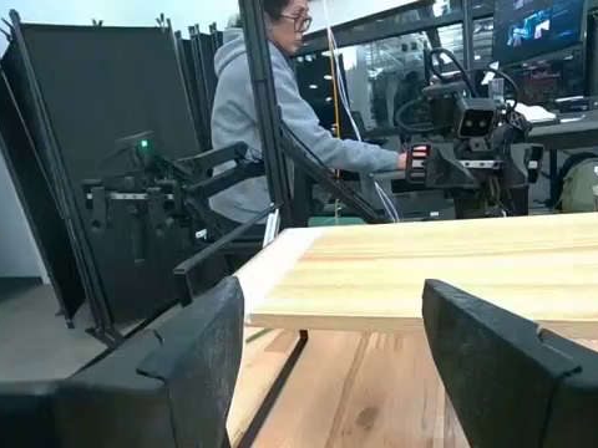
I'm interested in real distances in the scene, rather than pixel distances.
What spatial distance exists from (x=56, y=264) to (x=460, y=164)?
261.5 cm

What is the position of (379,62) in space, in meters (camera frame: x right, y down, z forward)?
(0.673, -1.350, 3.367)

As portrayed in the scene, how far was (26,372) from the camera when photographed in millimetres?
2115

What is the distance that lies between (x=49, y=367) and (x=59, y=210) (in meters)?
0.881

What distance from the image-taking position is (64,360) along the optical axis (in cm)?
218.6

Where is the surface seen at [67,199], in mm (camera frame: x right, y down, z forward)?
(-1196, -126, 2085)

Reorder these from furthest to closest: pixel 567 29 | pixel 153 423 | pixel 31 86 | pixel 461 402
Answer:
pixel 31 86 → pixel 567 29 → pixel 461 402 → pixel 153 423

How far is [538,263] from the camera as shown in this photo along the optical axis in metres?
0.277

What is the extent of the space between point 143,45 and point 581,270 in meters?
2.503

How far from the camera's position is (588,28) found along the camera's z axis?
1.124 meters

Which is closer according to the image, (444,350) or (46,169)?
(444,350)

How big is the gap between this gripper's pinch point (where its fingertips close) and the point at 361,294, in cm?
16.8

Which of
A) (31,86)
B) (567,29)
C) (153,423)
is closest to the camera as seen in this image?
(153,423)

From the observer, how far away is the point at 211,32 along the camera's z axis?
259.9 centimetres

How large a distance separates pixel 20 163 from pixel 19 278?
1481 millimetres

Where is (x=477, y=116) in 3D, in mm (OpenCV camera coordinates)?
(245, -148, 550)

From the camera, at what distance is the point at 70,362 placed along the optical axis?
2.146 m

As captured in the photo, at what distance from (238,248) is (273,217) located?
0.409 feet

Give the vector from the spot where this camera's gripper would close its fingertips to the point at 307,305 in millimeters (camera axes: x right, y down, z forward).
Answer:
(-6, 35, 157)

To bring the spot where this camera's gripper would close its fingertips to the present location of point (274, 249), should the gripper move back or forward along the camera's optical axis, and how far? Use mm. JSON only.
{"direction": "forward", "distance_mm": 286}

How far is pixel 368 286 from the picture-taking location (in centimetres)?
28.1

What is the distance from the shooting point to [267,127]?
777mm

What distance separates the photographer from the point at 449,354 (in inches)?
3.55

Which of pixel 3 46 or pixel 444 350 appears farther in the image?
pixel 3 46

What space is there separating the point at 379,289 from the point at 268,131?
56.3 centimetres

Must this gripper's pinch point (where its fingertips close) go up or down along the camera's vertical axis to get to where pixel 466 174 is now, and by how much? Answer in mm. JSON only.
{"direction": "up", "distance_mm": 80}
